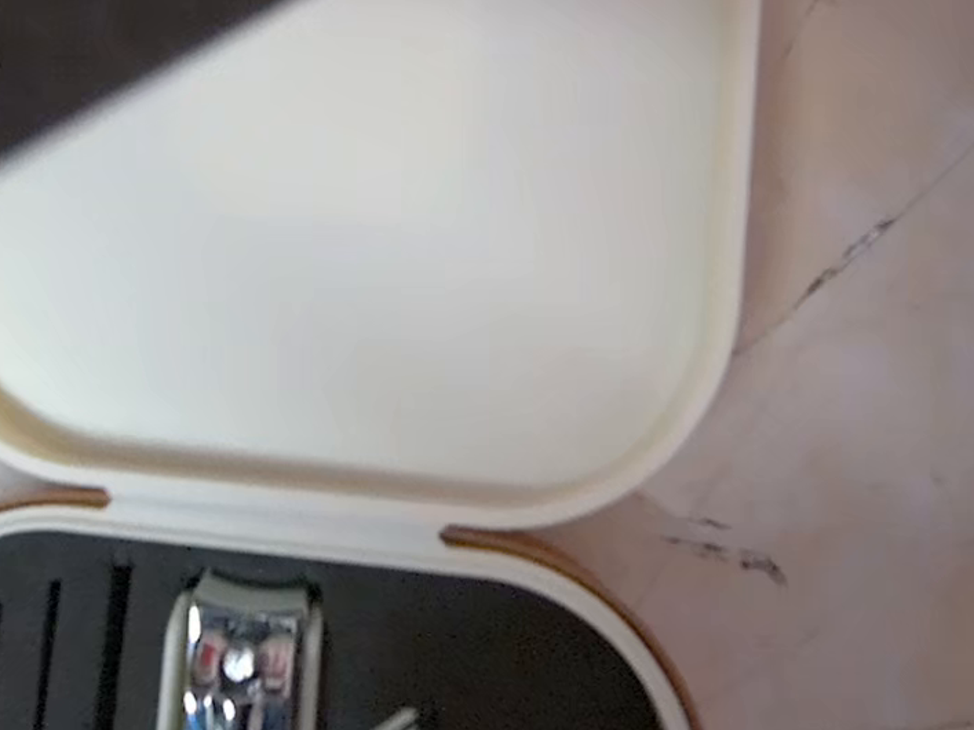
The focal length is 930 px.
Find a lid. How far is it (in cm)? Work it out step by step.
Position in the image: (361, 269)
Opposite edges: (24, 466), (752, 95)
Apparent size = sqrt((752 - 24)^2 + (466 - 95)^2) = 817 px
Actual size: about 11.2 cm
Distance from the camera = focal length * actual size / apparent size = 930 * 11.2 / 817 = 12.7 cm
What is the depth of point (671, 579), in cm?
12.7
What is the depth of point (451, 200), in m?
0.131
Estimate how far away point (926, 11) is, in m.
0.131
